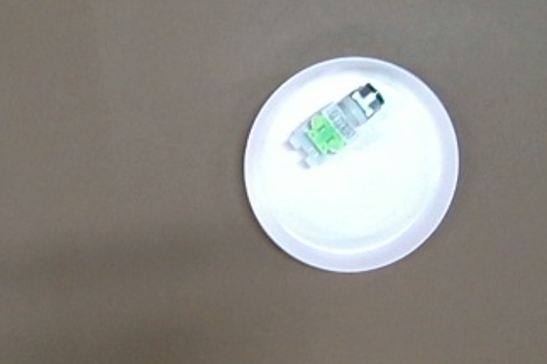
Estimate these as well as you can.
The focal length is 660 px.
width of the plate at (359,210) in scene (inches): 7.2
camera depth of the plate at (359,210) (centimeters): 58.8
